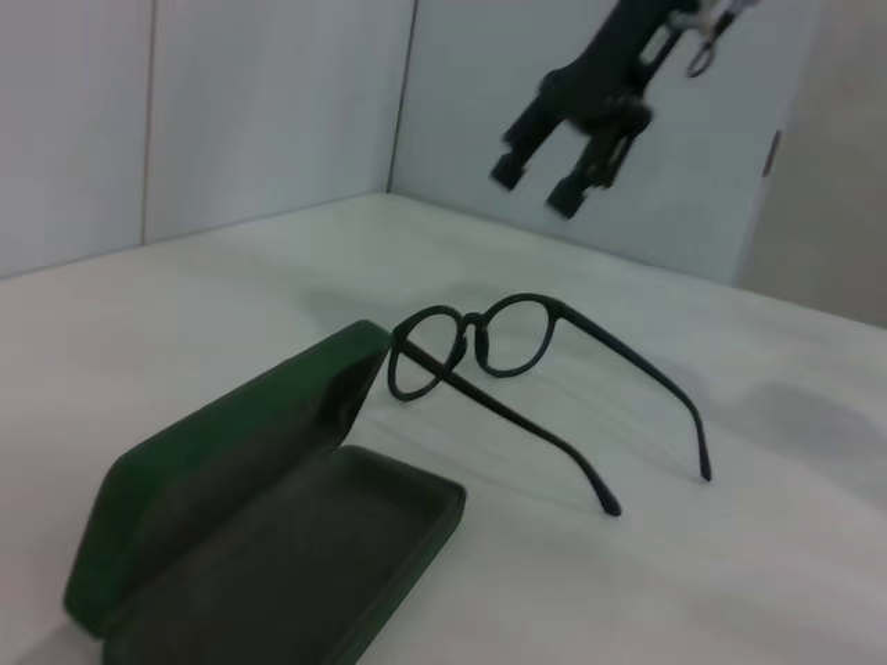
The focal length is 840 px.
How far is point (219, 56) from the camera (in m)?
0.639
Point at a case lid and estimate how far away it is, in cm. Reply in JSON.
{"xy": [183, 481], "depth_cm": 25.6}
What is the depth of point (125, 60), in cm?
55.8
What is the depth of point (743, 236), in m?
0.826
